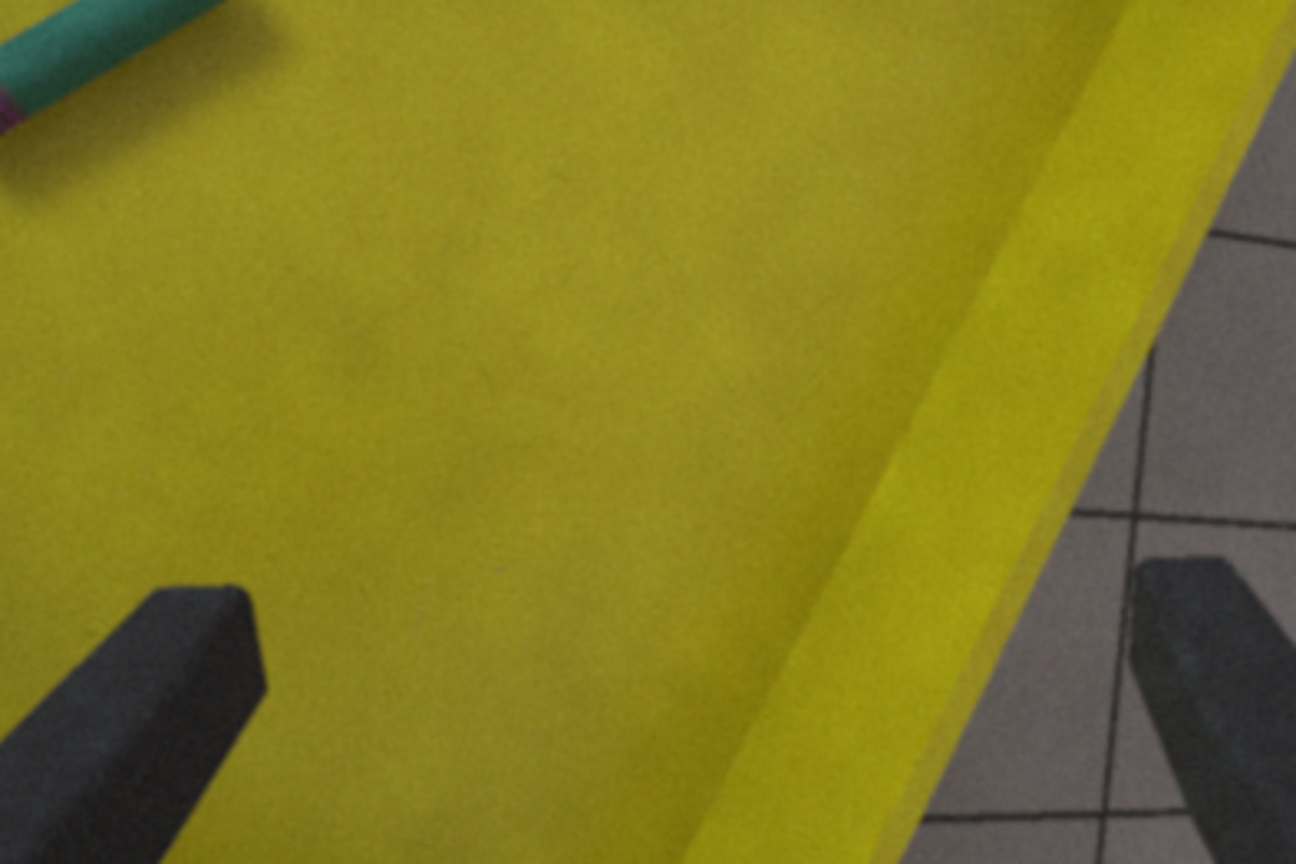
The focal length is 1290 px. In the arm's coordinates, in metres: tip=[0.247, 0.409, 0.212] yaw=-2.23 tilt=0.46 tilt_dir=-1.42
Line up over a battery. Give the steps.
Battery: at (70, 47)
Where the gripper would land: (535, 450)
Error right in the picture: about -0.065 m
Error up in the picture: about 0.065 m
Picture right, in the arm's axes = (cos(yaw), sin(yaw)) = (cos(-2.23), sin(-2.23)) = (-0.612, -0.790)
Picture up, in the arm's axes = (-sin(yaw), cos(yaw)) = (0.790, -0.612)
Move = error right * picture right + error up * picture up = -0.065 * (-0.612, -0.790) + 0.065 * (0.790, -0.612) = (0.091, 0.012) m
Target = tip + move = (0.247, 0.409) + (0.091, 0.012) = (0.338, 0.421) m
Length of the move = sqrt(0.091^2 + 0.012^2) = 0.092 m
Lined up to begin with (within 0.02 m)? 0.092 >= 0.02, so no
